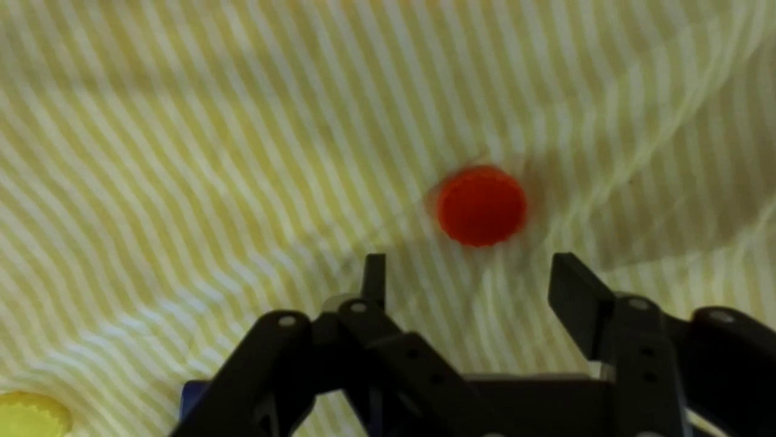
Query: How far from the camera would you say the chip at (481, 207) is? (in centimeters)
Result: 15.8 cm
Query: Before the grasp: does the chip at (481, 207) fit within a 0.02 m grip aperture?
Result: no
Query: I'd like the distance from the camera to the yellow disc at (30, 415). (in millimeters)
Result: 184 mm
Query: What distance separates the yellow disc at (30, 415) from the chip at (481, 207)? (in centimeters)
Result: 20.3 cm
